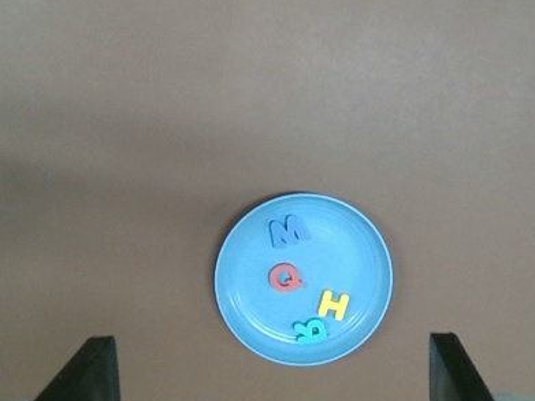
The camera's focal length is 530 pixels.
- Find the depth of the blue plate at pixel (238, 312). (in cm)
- About 59.8 cm.
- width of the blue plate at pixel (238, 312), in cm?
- About 19.9 cm.
